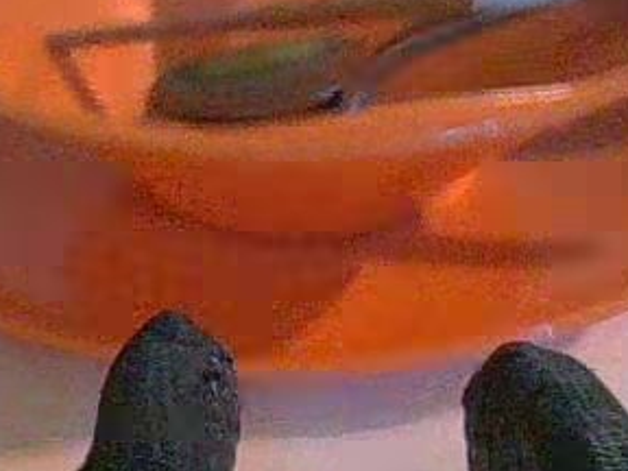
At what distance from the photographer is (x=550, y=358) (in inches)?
3.65

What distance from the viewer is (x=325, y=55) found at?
0.240 meters

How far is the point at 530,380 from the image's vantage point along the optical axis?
0.088 m

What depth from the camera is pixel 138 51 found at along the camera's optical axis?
252mm

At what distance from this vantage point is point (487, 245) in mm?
219

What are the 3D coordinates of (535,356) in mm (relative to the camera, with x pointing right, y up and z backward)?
(23, -13, -93)

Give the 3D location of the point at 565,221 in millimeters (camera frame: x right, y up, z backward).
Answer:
(63, 3, -224)

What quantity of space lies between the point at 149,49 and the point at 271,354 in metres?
0.111

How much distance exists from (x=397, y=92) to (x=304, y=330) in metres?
0.081

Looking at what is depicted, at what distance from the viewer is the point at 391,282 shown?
0.208m

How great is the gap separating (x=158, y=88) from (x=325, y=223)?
0.073 m

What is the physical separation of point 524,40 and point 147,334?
15.9 cm

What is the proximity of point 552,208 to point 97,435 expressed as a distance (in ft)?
0.566

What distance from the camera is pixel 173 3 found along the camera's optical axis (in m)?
0.271

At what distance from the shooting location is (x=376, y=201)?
0.202 metres

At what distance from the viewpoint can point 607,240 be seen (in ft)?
0.699

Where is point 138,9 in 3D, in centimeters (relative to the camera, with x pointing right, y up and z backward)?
(-5.2, 6.5, -26.4)
